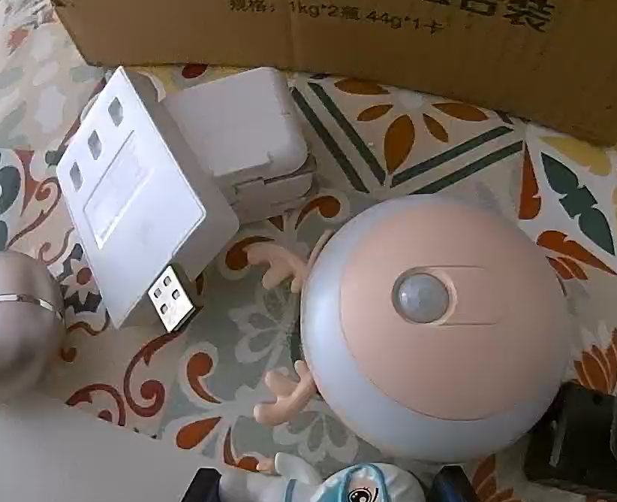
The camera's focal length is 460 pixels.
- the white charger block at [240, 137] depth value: 5.1 inches.
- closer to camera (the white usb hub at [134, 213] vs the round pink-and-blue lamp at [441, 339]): The round pink-and-blue lamp.
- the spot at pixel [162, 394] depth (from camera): 5.1 inches.
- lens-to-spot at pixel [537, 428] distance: 4.4 inches.
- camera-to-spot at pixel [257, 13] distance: 5.9 inches.
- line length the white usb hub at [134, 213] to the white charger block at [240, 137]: 1.4 inches.
